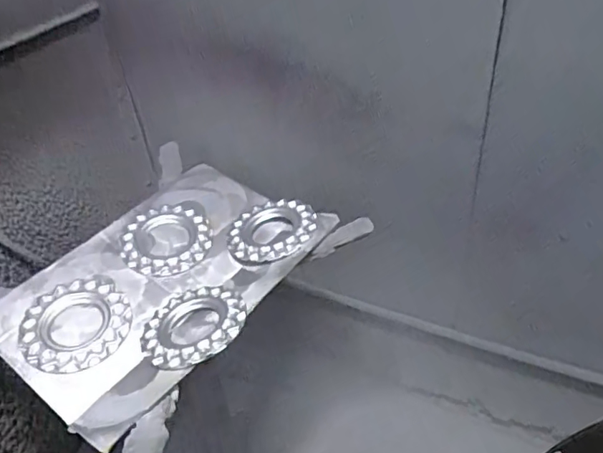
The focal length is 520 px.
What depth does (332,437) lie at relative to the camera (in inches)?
54.73

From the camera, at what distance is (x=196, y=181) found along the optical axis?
1.073 metres

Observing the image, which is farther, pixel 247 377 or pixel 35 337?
pixel 247 377

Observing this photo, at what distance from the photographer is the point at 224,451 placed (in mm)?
1402

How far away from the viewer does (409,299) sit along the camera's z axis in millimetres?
1340

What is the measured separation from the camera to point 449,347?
1.344 metres

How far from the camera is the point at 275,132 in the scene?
121.8 centimetres

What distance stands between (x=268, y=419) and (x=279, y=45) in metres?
0.991

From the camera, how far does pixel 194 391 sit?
1.432 meters

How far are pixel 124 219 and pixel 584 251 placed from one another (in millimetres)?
971

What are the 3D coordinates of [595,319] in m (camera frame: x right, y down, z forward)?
(0.668, 0.211, 1.170)

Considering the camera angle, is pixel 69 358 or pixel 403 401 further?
pixel 403 401

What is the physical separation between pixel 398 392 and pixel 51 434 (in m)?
0.908

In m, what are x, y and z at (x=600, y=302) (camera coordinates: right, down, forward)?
(0.671, 0.170, 1.156)

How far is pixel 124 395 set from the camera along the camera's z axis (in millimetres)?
724

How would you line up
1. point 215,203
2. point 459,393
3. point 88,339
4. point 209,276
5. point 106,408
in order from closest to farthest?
point 106,408
point 88,339
point 209,276
point 215,203
point 459,393

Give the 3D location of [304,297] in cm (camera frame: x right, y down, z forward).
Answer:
(0.9, 19.3, 139.4)

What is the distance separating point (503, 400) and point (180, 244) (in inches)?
35.84

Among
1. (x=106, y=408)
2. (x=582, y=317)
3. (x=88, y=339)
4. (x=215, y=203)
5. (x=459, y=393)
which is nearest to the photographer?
(x=106, y=408)

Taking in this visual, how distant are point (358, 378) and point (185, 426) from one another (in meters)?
0.495

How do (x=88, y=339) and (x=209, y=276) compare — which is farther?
(x=209, y=276)

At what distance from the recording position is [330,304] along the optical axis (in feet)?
4.587

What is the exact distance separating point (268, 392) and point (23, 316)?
783 millimetres
